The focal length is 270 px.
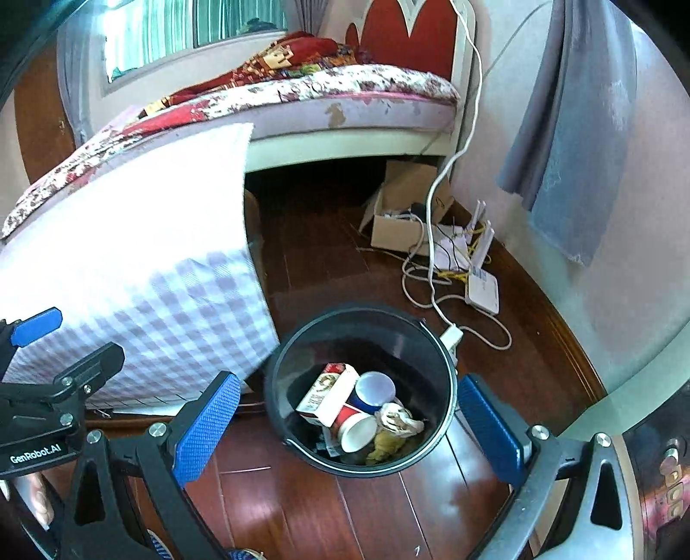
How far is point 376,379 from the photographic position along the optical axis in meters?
0.440

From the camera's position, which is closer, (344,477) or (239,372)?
(239,372)

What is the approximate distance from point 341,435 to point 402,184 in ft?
2.808

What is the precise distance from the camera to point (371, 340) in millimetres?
430

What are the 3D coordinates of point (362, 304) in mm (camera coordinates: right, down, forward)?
(22, 11, 388)

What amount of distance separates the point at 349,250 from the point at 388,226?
148 millimetres

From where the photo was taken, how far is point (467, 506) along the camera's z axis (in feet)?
1.198

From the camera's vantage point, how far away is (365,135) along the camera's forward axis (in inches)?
27.60

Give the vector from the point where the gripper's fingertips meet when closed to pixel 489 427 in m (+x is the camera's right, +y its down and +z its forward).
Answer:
(0.050, 0.011, -0.052)

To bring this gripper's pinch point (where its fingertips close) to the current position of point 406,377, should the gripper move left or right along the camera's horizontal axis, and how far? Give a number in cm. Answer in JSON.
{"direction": "right", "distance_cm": 9.8}

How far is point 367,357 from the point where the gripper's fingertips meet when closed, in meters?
0.339

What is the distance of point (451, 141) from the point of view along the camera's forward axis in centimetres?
78.3

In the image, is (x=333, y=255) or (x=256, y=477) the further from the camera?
(x=333, y=255)

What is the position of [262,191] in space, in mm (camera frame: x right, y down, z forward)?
(-363, -456, 1030)

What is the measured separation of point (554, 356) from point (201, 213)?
2.769 ft

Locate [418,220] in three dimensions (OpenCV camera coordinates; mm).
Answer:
(214, -232, 754)

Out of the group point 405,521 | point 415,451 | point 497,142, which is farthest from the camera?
point 497,142

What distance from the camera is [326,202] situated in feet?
3.362

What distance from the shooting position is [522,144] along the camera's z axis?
407 millimetres

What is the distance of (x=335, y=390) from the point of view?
1.315ft

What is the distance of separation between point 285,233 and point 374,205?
0.322 m

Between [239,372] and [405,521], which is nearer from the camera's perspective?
[239,372]

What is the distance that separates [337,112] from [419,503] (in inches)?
37.93

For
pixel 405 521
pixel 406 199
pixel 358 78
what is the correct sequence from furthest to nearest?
pixel 406 199 → pixel 358 78 → pixel 405 521

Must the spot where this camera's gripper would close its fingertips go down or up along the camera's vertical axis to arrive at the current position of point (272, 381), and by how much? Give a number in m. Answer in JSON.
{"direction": "down", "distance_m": 0.068}

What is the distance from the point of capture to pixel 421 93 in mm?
622

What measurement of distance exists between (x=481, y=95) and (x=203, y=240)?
93.4cm
